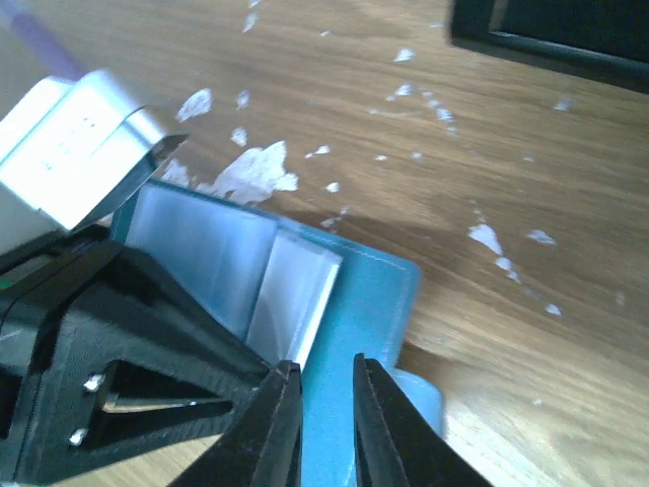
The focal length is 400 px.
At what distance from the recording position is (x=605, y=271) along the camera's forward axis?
13.7cm

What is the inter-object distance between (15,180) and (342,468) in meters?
0.147

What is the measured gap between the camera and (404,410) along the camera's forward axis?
6.7 centimetres

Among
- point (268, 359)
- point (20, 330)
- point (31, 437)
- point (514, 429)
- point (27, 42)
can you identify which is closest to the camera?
point (20, 330)

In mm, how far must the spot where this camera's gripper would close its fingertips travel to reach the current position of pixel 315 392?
74

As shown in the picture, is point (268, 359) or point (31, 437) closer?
point (31, 437)

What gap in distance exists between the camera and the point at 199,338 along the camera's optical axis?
149 mm

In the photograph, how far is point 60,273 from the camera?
125 mm

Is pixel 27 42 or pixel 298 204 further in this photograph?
pixel 27 42

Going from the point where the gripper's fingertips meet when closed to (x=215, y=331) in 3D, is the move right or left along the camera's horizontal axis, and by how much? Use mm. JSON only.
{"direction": "left", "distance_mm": 44}

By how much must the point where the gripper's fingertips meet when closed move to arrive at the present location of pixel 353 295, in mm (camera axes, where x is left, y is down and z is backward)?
(-11, -12, -69)

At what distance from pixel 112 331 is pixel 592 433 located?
0.536 feet

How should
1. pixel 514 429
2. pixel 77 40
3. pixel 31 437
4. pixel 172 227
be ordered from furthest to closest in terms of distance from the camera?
pixel 77 40
pixel 172 227
pixel 514 429
pixel 31 437

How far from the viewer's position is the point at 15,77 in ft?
0.907

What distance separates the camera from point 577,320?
14.0 centimetres

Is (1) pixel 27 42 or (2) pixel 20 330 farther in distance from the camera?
(1) pixel 27 42

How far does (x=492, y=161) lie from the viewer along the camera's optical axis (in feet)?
0.501

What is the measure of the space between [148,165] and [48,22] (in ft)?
0.765

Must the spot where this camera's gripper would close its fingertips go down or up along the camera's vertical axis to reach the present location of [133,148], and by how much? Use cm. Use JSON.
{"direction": "up", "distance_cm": 5.9}

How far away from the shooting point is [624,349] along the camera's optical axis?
0.134m

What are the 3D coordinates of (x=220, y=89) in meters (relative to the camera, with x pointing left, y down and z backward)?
(0.055, -0.081, -0.205)

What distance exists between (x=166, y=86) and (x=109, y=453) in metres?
0.182

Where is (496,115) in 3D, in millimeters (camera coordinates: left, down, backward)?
(-66, -50, -152)

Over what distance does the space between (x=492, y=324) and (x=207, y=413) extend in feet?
0.370

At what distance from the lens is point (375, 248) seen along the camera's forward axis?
0.557ft

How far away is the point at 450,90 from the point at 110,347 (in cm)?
15.4

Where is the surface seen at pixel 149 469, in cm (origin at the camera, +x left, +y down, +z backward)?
(9.8, 12.4, -21.7)
